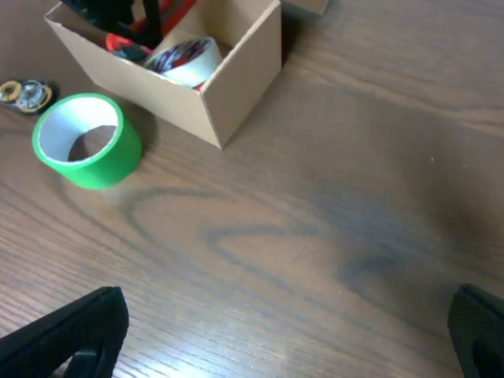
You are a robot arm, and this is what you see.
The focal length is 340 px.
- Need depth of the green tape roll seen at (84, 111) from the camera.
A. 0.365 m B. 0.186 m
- A. 0.365 m
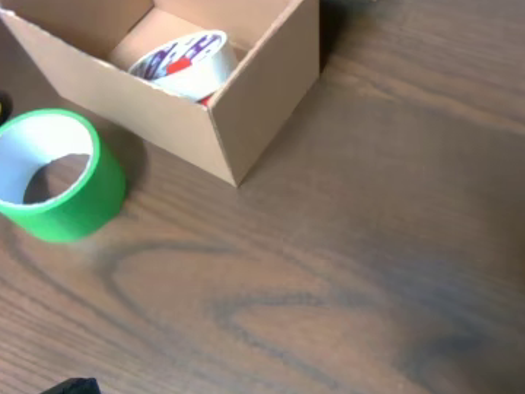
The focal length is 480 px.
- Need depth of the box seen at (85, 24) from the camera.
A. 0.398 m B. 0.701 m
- A. 0.398 m
